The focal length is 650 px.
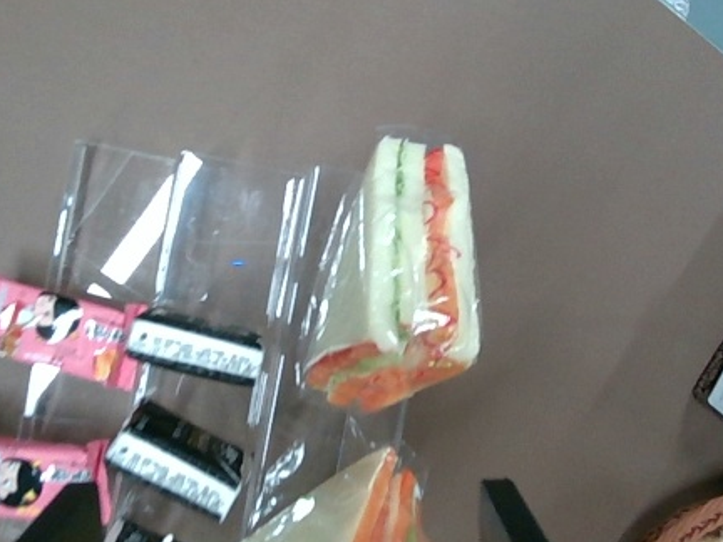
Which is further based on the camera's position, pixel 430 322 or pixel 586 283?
pixel 586 283

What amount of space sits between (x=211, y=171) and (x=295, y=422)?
0.205 metres

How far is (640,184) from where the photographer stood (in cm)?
54.1

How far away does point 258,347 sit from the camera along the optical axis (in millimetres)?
360

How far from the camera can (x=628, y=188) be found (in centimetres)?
54.0

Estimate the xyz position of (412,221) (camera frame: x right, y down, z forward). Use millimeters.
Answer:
(24, -23, 306)

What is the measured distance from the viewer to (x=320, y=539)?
295 millimetres

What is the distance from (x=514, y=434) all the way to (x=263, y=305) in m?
0.229

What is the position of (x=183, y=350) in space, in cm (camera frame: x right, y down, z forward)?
(-9.8, 4.4, 35.0)

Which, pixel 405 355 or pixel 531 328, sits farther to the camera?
pixel 531 328

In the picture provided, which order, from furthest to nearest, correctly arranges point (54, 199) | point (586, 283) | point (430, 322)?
point (586, 283) > point (54, 199) > point (430, 322)

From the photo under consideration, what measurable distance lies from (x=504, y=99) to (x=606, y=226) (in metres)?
0.135

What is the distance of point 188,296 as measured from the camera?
1.603 ft

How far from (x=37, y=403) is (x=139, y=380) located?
77 mm

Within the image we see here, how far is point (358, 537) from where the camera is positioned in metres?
0.280

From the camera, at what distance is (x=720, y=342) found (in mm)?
556

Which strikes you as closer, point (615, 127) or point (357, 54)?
point (357, 54)

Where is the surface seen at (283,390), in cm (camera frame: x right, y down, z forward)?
(-6.1, 9.3, 49.9)

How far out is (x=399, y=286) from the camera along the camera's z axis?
0.271 m

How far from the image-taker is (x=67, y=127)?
473 mm

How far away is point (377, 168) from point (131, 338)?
161mm

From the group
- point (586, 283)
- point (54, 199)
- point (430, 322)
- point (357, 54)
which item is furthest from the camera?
point (586, 283)

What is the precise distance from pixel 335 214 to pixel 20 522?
332 millimetres
